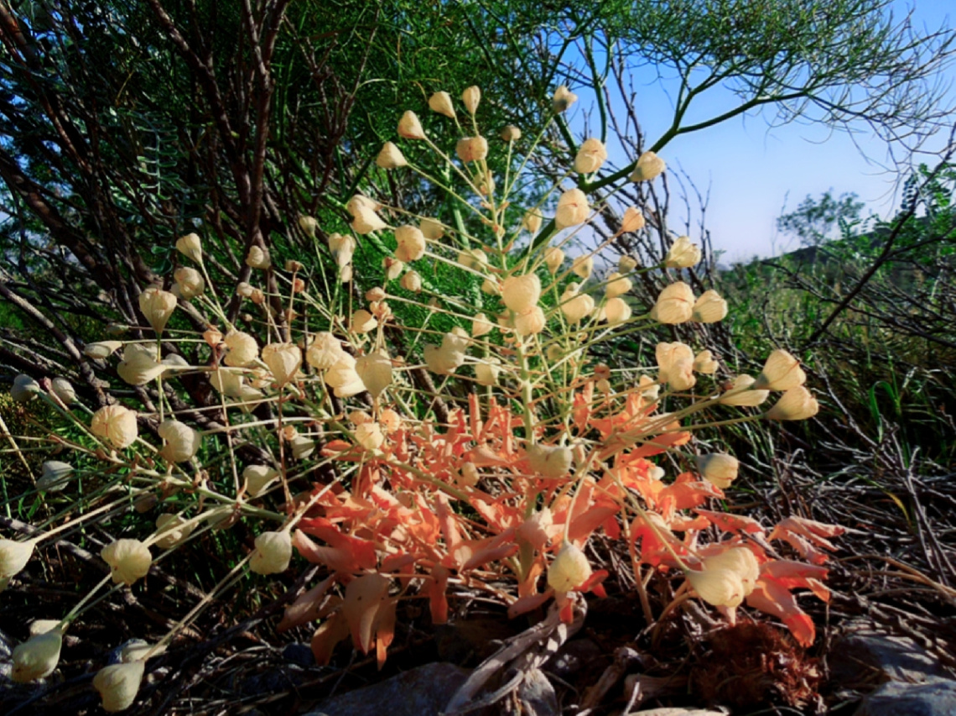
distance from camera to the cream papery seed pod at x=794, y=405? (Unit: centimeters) around 67.8 cm
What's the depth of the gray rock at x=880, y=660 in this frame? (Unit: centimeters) around 69.0 cm
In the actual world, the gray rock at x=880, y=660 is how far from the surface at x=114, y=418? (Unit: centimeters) around 59.5 cm
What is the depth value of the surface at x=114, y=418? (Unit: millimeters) around 645 mm
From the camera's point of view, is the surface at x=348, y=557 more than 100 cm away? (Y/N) N
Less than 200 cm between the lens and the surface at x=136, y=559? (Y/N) Y
